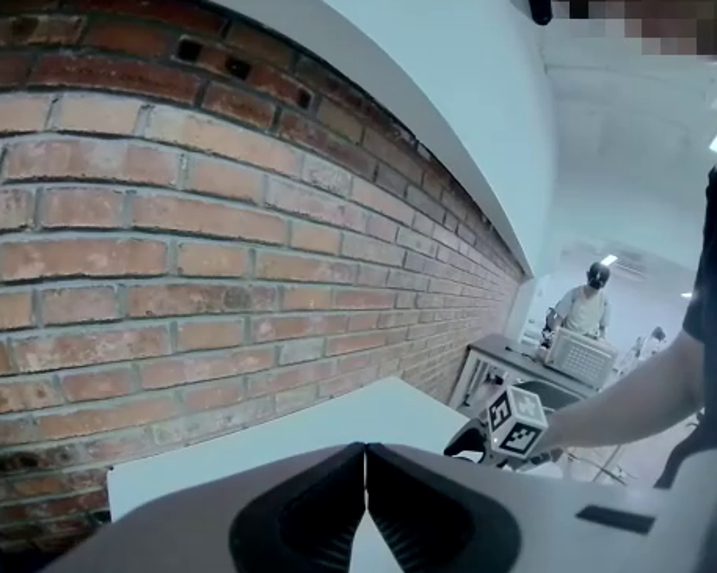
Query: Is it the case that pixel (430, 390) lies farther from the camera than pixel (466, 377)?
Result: No.
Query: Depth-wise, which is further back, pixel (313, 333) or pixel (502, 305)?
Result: Pixel (502, 305).
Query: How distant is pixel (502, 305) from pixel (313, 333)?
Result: 211 cm.
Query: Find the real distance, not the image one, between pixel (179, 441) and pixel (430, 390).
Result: 116 cm.
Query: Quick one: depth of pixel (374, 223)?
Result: 55 cm.
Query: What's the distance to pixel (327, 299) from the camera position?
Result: 50 cm.
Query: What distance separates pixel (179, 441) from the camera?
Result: 30 cm.
